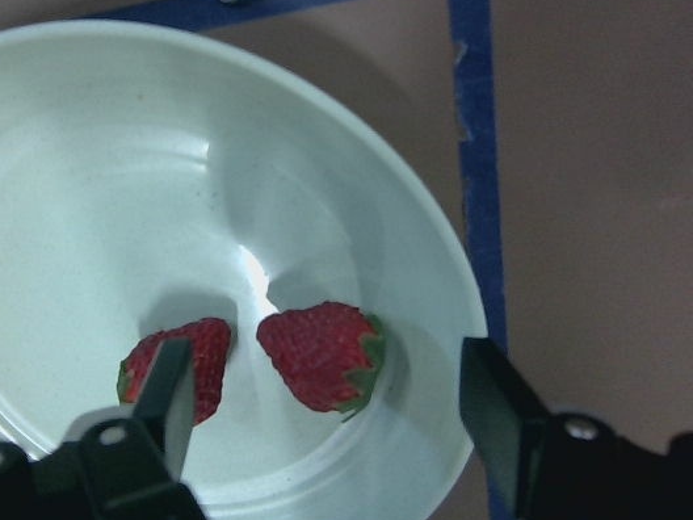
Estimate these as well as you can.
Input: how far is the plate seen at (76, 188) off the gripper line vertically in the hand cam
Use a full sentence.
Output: In the tool frame, the plate's up/down displacement from the approach line is 43 mm up.
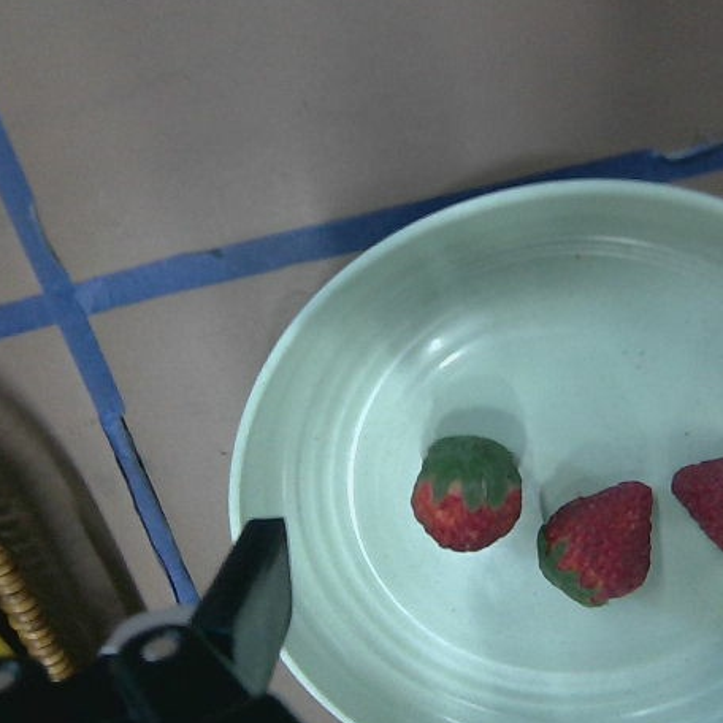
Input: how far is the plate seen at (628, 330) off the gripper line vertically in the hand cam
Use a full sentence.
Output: In the tool frame, the plate's up/down displacement from the approach line is 37 mm up.
